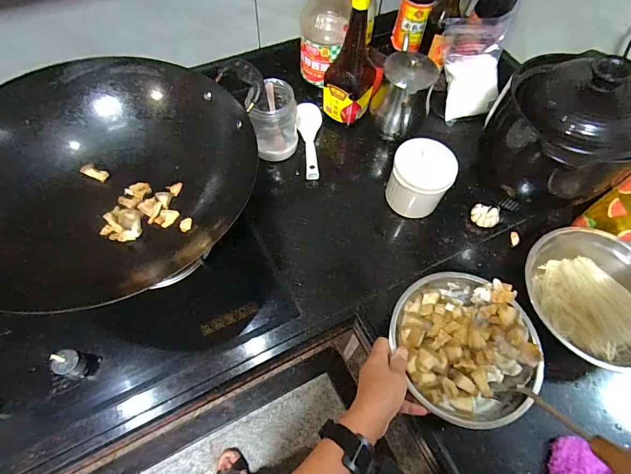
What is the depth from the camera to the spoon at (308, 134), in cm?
75.7
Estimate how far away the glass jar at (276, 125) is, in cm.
71.7
